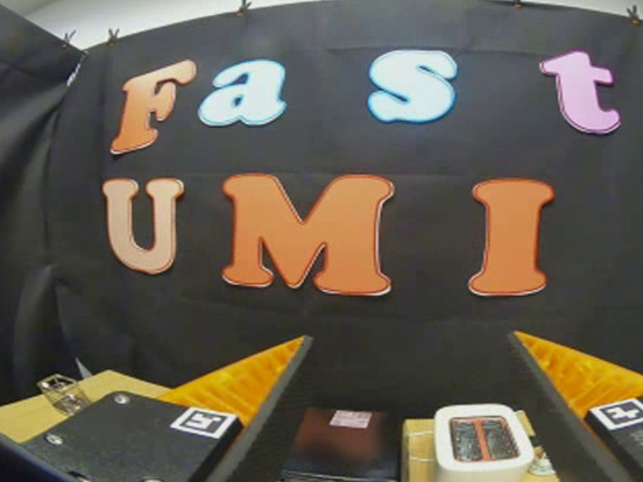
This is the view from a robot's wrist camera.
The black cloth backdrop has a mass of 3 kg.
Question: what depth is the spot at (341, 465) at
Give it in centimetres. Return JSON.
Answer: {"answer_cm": 41.7}

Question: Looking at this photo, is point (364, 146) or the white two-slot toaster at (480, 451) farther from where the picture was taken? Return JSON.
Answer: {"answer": "point (364, 146)"}

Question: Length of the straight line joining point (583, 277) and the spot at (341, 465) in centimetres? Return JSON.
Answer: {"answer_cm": 61.7}

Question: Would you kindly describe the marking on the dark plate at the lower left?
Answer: It has a square black-and-white fiducial-style marker near its right-hand corner.

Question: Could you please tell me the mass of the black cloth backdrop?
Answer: The black cloth backdrop has a mass of 3 kg.

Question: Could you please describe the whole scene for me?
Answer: A gripper with two orange and black fingers is open in front of a black cloth backdrop decorated with large colourful letters reading "Fast UMI". Below the letters, a dark box-like object and a white, rounded appliance with a dark top opening sit between the fingers.

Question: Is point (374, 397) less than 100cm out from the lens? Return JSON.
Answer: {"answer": true}

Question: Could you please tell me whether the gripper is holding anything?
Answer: No, the gripper's jaws are open and there is nothing held between them.

